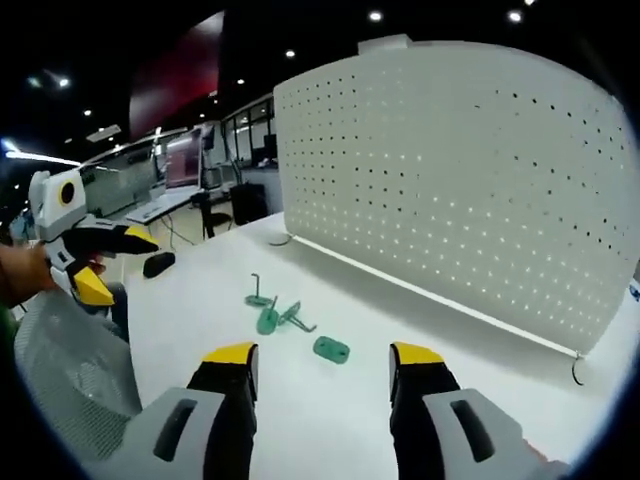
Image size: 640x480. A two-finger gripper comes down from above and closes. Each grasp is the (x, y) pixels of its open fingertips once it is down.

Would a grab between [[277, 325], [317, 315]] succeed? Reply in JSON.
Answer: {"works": false, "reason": "slips"}

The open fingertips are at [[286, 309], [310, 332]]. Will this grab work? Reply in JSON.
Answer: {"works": true}

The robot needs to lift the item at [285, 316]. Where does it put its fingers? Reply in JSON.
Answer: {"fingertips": [[283, 306], [307, 339]]}

